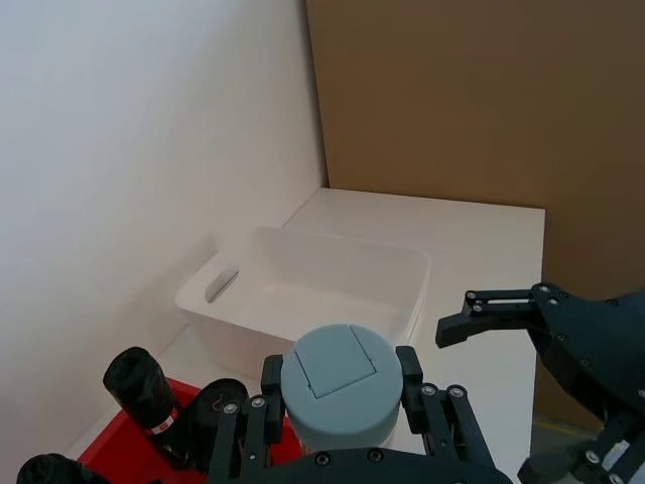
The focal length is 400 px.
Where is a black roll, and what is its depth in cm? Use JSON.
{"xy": [47, 468], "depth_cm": 28.7}
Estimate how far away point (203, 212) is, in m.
0.631
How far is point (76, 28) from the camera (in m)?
0.420
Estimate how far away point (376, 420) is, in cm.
15.4
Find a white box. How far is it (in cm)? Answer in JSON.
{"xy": [280, 282], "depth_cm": 66.5}
